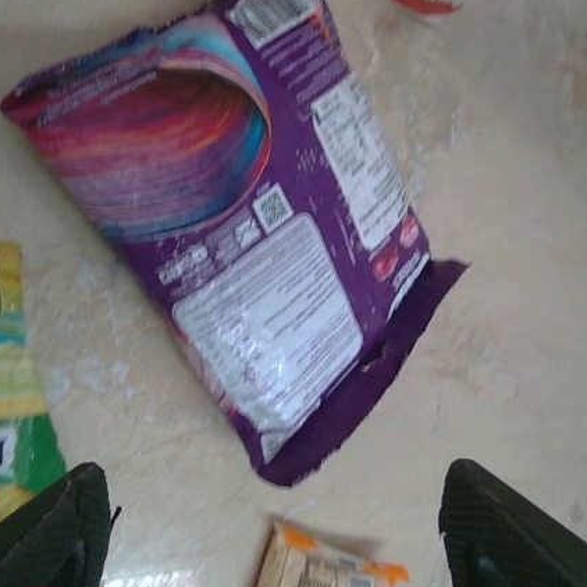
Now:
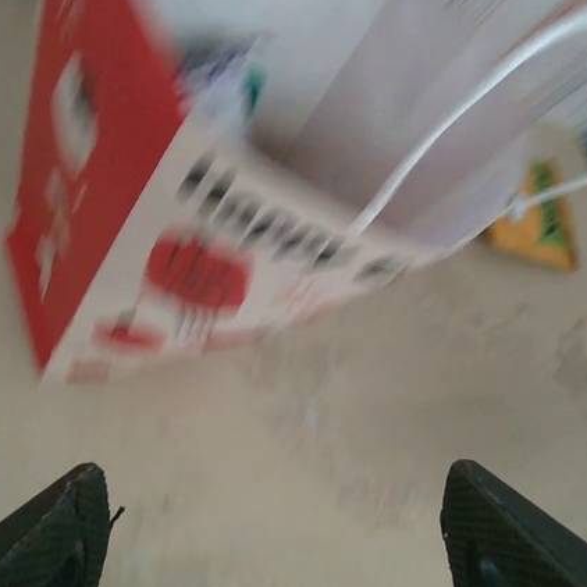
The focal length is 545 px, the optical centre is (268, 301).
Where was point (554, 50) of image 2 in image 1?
out of view
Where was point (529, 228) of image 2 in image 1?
out of view
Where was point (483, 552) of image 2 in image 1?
on the gripper
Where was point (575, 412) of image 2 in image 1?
out of view
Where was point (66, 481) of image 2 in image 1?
on the gripper
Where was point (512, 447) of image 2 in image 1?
[584, 340]
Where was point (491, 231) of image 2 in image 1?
out of view
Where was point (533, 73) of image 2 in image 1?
out of view
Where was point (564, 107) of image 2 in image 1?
out of view
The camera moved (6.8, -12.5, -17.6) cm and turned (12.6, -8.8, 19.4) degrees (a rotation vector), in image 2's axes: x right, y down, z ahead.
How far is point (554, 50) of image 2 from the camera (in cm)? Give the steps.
In image 1: out of view, so can't triangulate
Depth ≈ 66.2 cm
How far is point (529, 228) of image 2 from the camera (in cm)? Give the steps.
In image 1: out of view, so can't triangulate
Depth ≈ 63.2 cm
